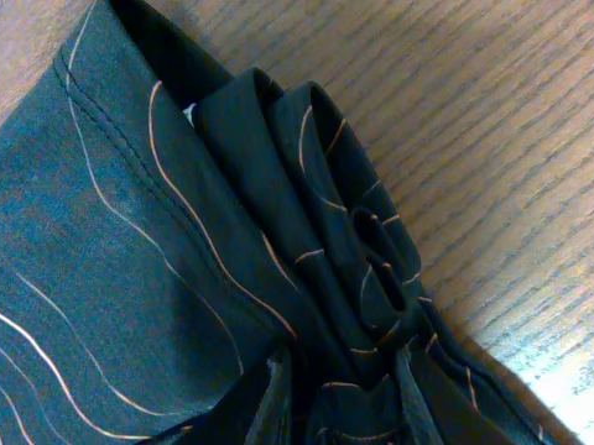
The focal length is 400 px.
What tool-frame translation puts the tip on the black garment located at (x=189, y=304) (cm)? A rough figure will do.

left: 4 centimetres, up: 1 centimetre and forward: 2 centimetres

